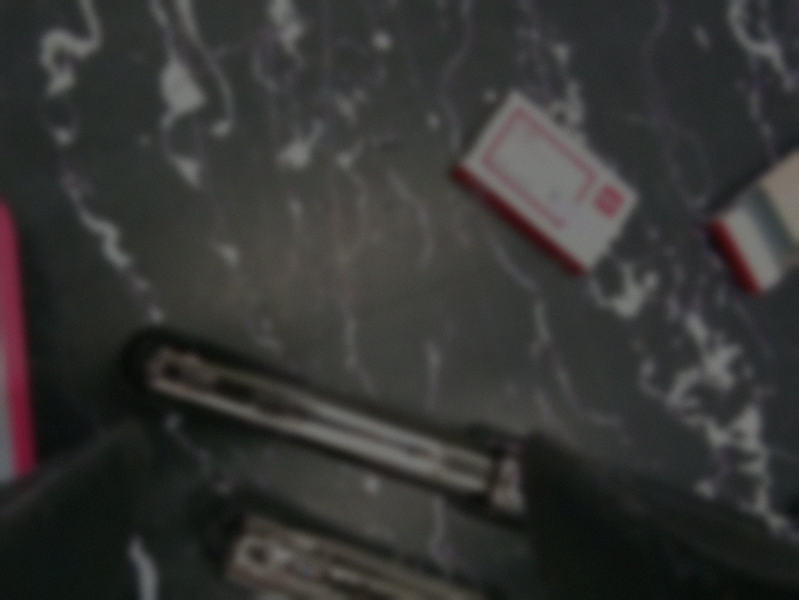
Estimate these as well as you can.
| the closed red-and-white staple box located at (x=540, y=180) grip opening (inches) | 1.6 |
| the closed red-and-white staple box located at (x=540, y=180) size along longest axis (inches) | 2.8 |
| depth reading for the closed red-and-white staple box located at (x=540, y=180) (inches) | 10.1 |
